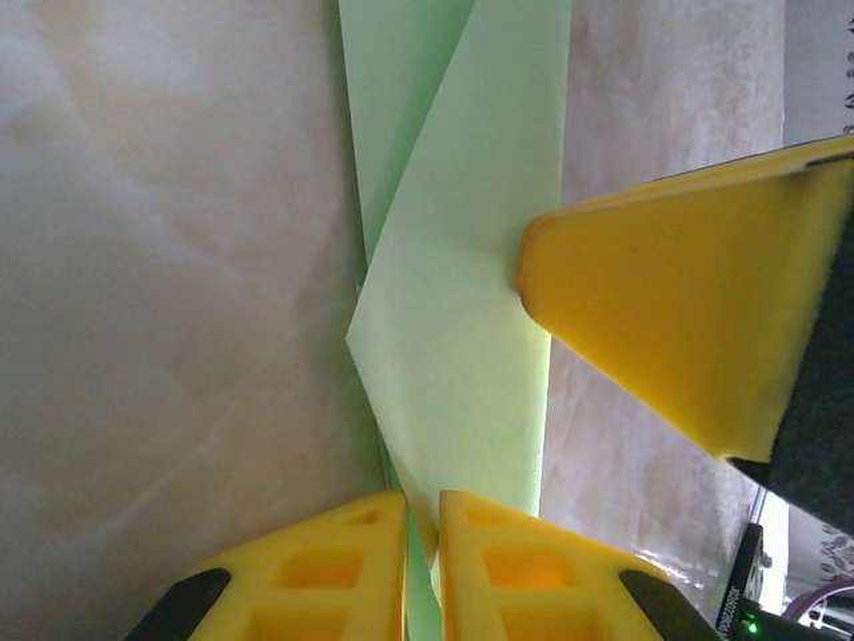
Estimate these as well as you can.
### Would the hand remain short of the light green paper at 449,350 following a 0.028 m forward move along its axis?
No.

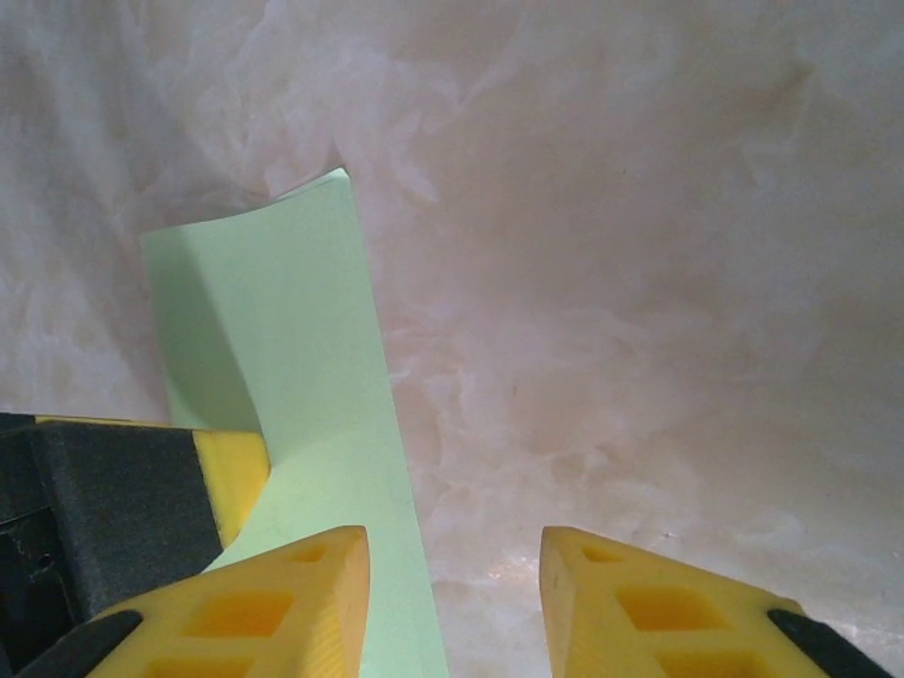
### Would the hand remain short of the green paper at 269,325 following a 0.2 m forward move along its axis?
No.

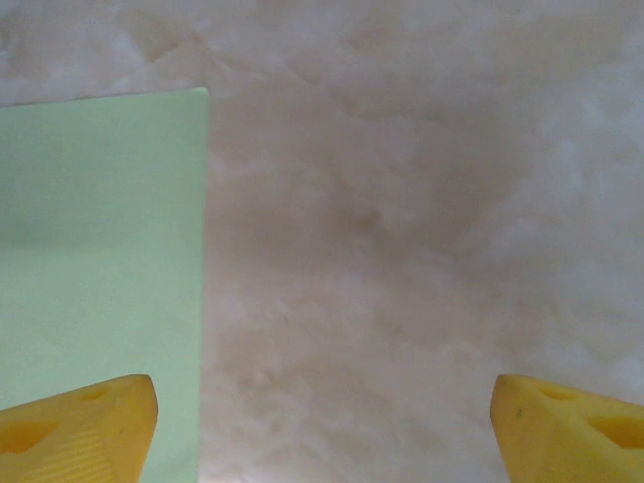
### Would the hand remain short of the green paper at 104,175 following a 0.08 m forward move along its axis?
Yes.

